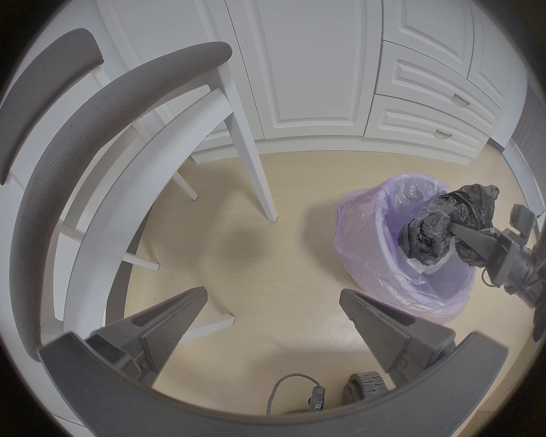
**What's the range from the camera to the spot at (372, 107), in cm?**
I'd say 37.0 cm.

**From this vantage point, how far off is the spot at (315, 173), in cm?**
54.1 cm.

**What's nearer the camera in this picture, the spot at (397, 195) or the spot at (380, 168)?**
The spot at (397, 195) is nearer the lens.

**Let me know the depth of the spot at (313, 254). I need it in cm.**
That's 40.9 cm.

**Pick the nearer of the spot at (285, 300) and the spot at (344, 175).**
The spot at (285, 300) is closer to the camera.

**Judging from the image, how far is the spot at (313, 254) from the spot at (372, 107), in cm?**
About 53.8 cm apart.

